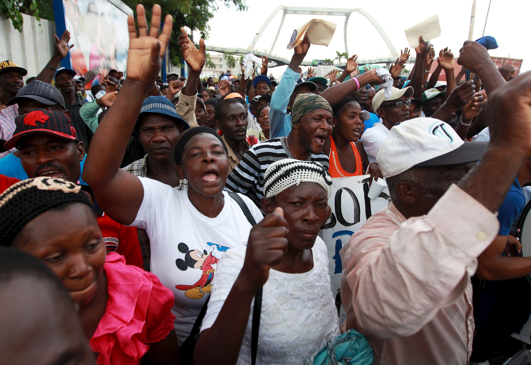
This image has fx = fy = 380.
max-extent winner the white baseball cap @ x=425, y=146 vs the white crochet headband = white baseball cap
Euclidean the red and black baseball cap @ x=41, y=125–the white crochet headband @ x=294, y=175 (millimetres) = 771
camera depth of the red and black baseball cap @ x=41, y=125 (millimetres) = 1141
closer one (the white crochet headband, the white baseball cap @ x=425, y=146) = white baseball cap
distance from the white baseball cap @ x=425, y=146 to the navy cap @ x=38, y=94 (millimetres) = 1706
